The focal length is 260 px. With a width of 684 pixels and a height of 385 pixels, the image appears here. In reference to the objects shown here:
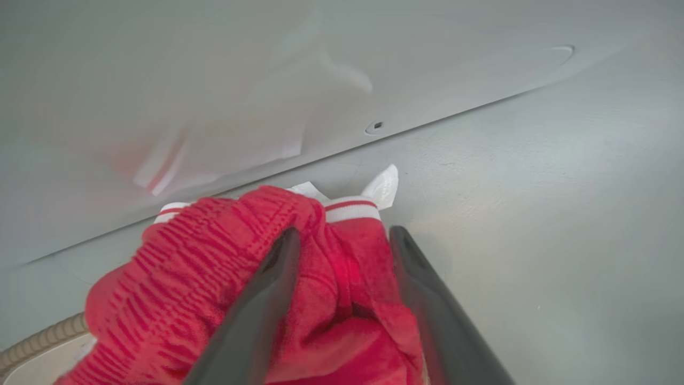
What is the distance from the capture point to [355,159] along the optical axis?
240 millimetres

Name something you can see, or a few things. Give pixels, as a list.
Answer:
- red clothes [214, 289]
